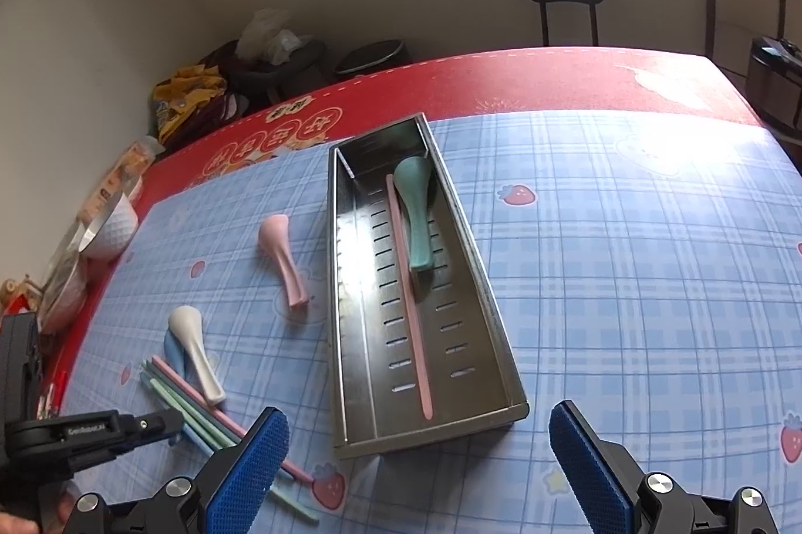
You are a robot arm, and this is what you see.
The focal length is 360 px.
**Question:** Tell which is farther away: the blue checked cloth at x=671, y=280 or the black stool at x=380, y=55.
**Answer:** the black stool

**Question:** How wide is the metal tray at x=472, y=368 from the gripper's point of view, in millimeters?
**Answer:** about 94 mm

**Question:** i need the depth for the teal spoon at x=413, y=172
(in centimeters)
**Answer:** about 29.0 cm

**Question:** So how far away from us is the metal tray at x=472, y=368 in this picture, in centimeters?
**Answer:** about 21.2 cm

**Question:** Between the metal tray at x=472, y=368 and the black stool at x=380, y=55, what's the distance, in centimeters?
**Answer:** about 109.5 cm

